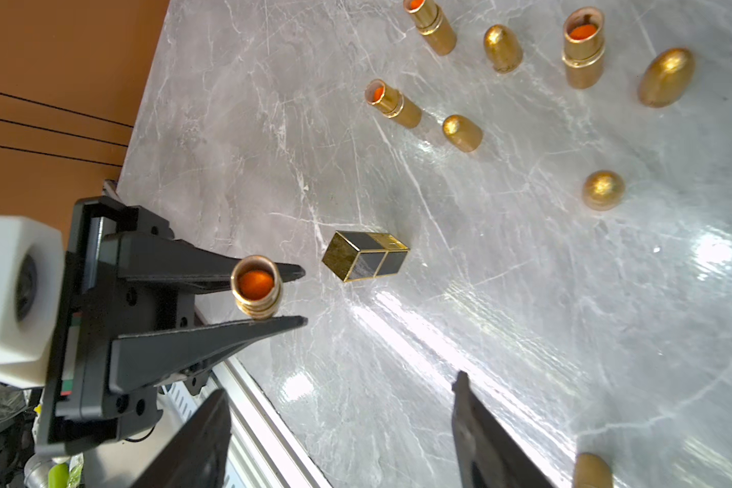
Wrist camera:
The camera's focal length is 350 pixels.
The bullet-shaped gold cap at pixel column 668, row 75 is positioned to the gripper's right.
The off-center distance of the gold-black box at pixel column 360, row 255 from the gripper centerline is 1.0cm right.
